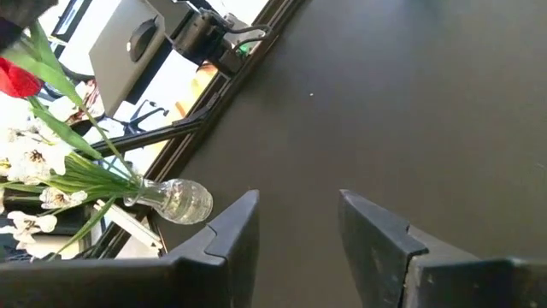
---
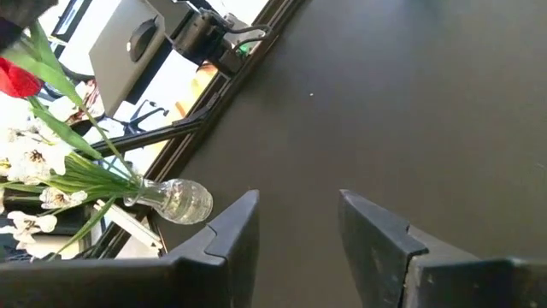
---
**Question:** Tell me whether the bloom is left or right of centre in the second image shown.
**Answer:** left

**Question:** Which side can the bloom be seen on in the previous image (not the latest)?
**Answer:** left

